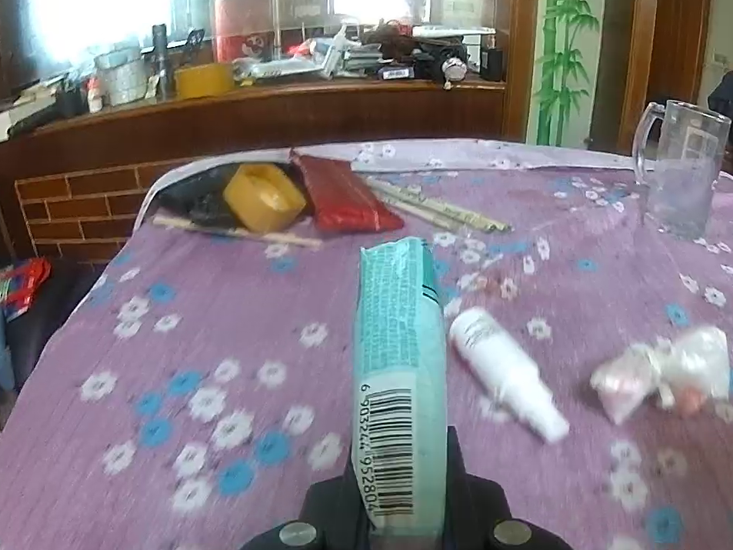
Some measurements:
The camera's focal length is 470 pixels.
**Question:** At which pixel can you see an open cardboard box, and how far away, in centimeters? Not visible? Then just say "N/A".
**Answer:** N/A

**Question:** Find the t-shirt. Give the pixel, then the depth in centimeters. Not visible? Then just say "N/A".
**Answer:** N/A

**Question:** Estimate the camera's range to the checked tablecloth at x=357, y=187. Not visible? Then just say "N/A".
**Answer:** N/A

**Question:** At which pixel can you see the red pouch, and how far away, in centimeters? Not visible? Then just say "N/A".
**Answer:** x=344, y=198, 45.2 cm

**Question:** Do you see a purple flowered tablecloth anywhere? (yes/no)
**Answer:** yes

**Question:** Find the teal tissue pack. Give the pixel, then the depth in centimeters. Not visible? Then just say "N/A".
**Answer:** x=401, y=375, 9.5 cm

